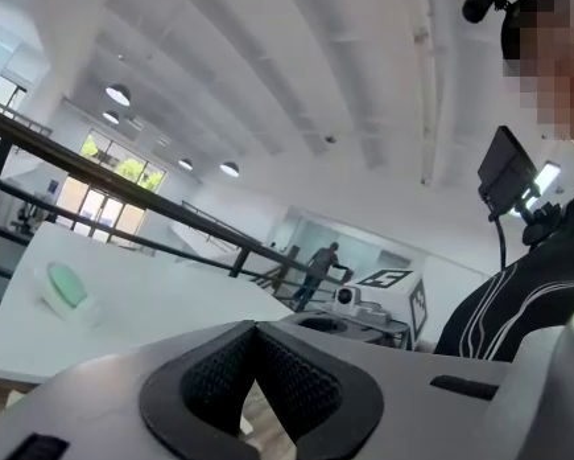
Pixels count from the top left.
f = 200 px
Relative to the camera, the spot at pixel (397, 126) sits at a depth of 3.080 metres.
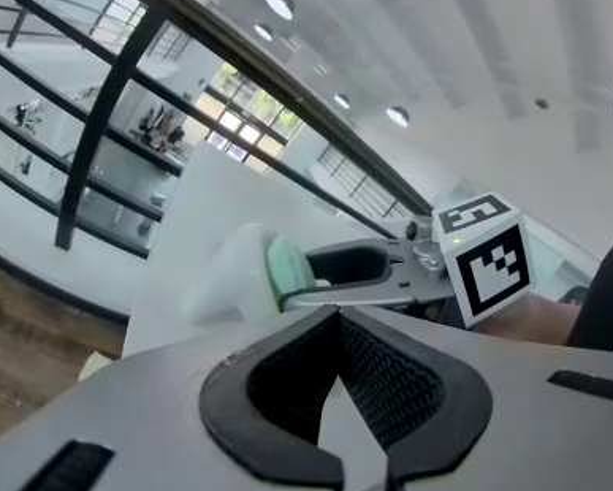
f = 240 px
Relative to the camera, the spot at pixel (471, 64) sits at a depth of 2.727 metres.
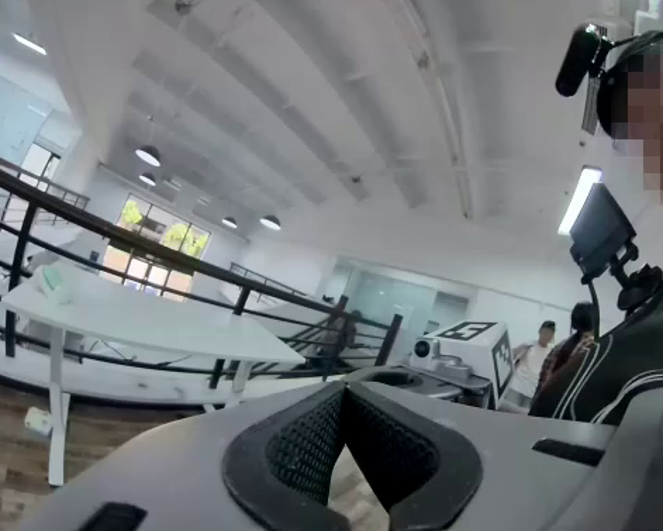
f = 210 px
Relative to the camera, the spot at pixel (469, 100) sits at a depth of 1.794 metres.
